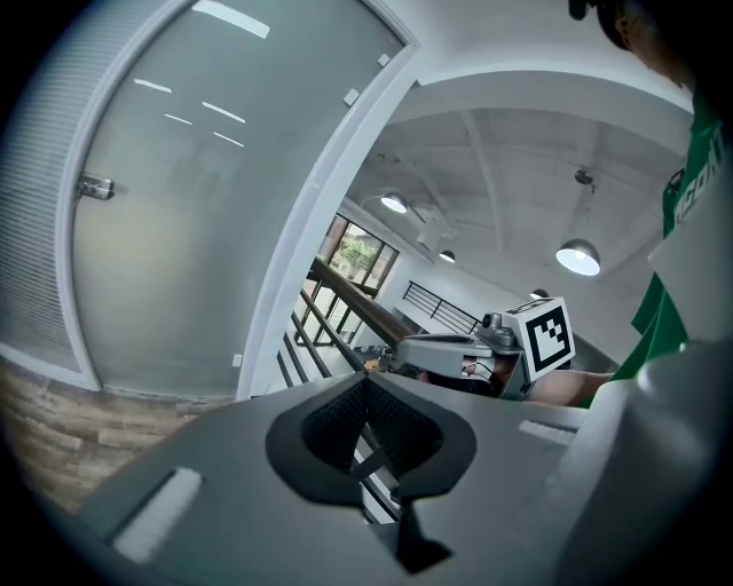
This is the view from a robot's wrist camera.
Does the gap between the lens and the spot at pixel (381, 173) exceed 9300 millimetres?
1) No
2) Yes
1
Using depth, how far is the spot at pixel (332, 166) from the spot at pixel (328, 389)?
1) 771 millimetres
2) 1490 millimetres
1
For my depth test, please say which of the spot at pixel (423, 155) and the spot at pixel (501, 369) is the farther object.
1) the spot at pixel (501, 369)
2) the spot at pixel (423, 155)
2
Say how far the spot at pixel (501, 369) is from the spot at pixel (236, 227).
1) 818 millimetres
2) 389 millimetres
1
How far is the spot at pixel (423, 155) from the spot at pixel (381, 173)?
1) 1303 millimetres
2) 646 millimetres
3) 1849 millimetres
4) 918 millimetres
1
Is the spot at pixel (328, 389) more remote from the camera than the spot at pixel (332, 166)?
1) No
2) Yes
1
How far from the camera would you say the spot at pixel (236, 227) is?
1) 180 millimetres
2) 104 millimetres
3) 313 millimetres
4) 543 millimetres
4
What's the depth of the spot at pixel (497, 211) in this frame?
1) 6160 millimetres
2) 3095 millimetres
3) 12262 millimetres
2
